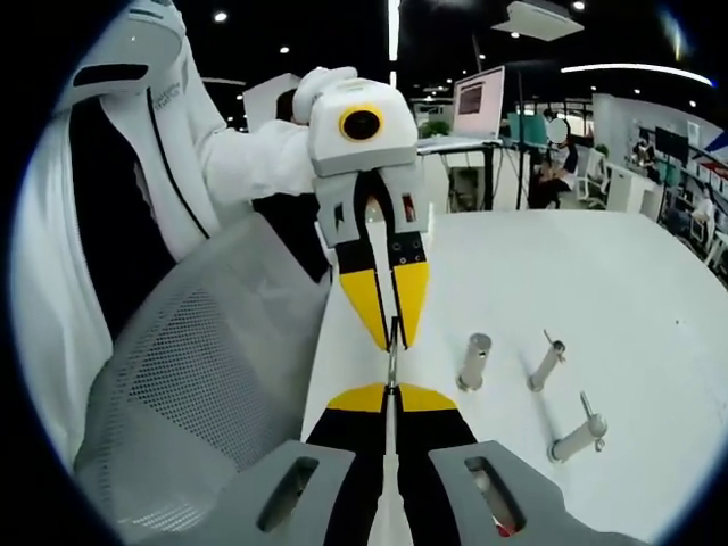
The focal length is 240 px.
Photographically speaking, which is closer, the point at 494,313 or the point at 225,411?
the point at 225,411

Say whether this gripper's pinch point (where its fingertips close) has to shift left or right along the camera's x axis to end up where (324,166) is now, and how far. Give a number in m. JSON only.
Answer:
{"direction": "left", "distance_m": 0.042}

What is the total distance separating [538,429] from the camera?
0.150m

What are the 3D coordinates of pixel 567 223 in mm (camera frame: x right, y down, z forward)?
(488, -141, 472)

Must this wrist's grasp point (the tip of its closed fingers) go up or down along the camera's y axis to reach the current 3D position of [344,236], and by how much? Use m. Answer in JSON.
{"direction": "up", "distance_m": 0.089}

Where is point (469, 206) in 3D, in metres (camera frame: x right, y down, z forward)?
(0.987, -0.779, 2.415)

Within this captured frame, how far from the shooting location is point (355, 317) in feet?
1.033

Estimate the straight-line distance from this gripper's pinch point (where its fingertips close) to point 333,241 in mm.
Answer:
95

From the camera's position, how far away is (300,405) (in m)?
0.236

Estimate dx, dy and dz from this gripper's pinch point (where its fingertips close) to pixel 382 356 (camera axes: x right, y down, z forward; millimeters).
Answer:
(1, 25, 132)

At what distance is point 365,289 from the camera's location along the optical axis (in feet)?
0.446

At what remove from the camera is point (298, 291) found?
318mm

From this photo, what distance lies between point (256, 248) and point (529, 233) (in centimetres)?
51.4

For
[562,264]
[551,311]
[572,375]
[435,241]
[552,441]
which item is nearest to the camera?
[552,441]

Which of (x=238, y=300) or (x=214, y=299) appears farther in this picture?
(x=238, y=300)

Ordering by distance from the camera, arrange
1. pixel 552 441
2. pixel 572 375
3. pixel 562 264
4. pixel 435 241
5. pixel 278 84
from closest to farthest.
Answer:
pixel 552 441, pixel 572 375, pixel 562 264, pixel 435 241, pixel 278 84

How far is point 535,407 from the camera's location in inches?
6.65

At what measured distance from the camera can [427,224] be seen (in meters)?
0.151

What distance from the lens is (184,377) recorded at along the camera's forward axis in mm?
147

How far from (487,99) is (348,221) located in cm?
70.6

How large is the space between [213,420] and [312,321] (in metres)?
0.191

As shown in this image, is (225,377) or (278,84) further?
(278,84)

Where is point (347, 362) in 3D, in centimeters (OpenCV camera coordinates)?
(-3.5, 9.4, 25.6)

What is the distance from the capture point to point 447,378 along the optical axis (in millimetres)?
221

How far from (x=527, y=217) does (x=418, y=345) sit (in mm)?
472

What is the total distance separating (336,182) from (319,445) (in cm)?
16.3

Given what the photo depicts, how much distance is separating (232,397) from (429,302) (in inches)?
10.47
